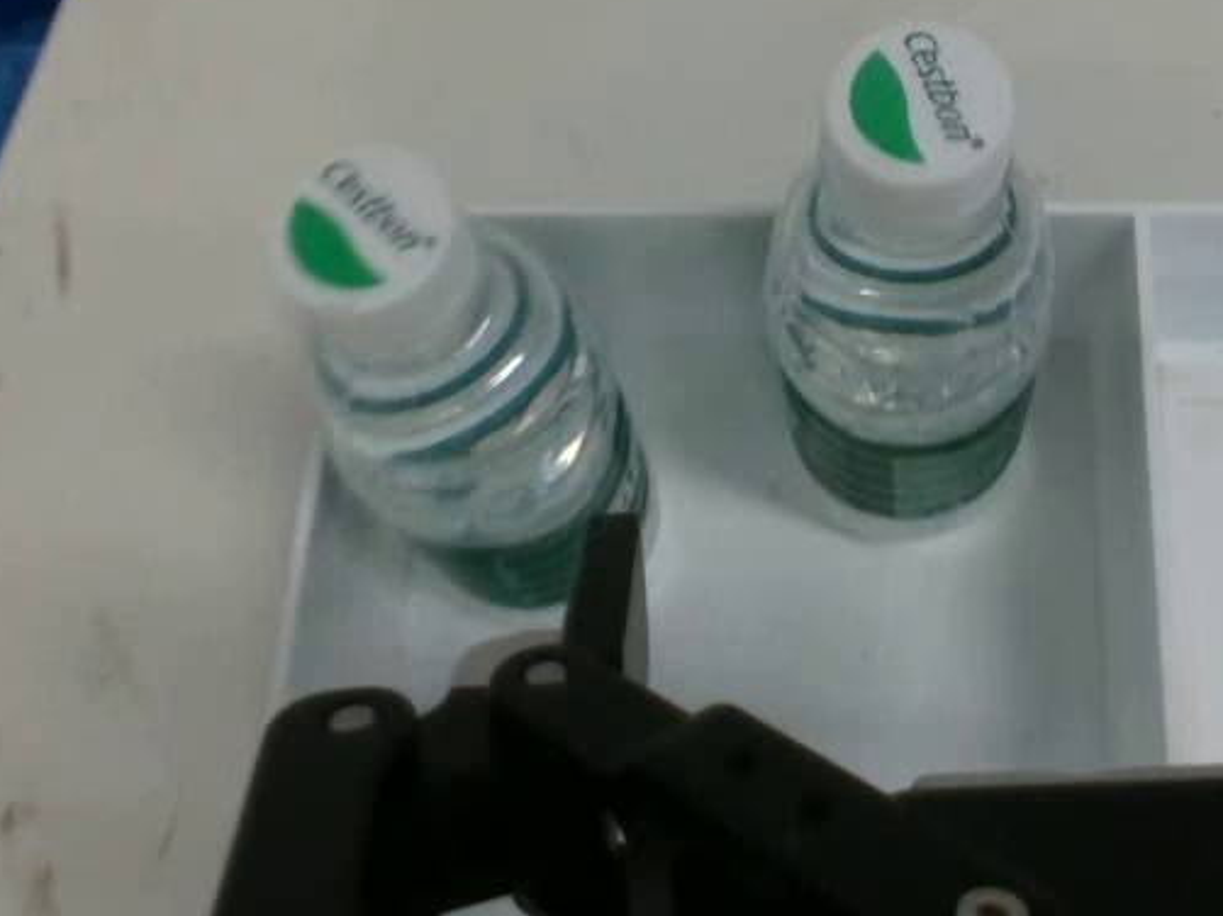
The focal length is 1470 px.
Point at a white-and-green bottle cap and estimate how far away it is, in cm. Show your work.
Position in the image: (922, 103)
Opposite edges: (917, 23), (917, 232)
Apparent size = 232 - 23 = 209 px
True size ~ 3.5 cm
Distance = focal length * true size / apparent size = 1470 * 3.5 / 209 = 24.6 cm
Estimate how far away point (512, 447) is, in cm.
29.3
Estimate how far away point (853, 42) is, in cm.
48.1
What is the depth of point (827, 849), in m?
0.101
